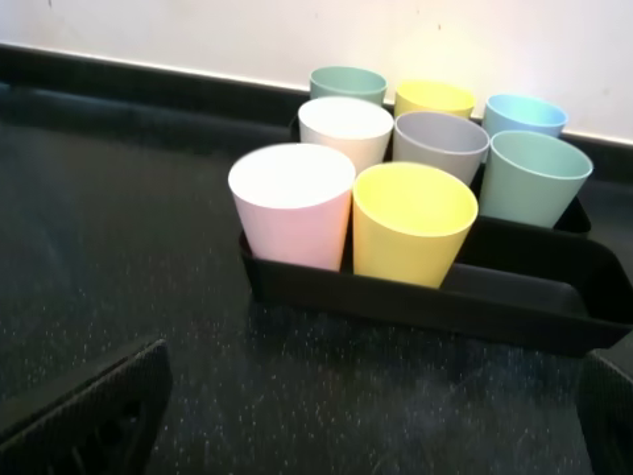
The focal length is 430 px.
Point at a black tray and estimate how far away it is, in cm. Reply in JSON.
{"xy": [537, 292], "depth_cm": 32.8}
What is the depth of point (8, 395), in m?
0.22
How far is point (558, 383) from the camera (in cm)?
26.4
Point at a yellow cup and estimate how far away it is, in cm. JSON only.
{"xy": [414, 202], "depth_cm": 29.7}
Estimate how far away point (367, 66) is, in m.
0.47
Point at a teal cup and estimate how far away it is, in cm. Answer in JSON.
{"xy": [532, 191], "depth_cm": 30.3}
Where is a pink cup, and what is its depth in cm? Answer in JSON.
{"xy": [290, 180], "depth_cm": 29.0}
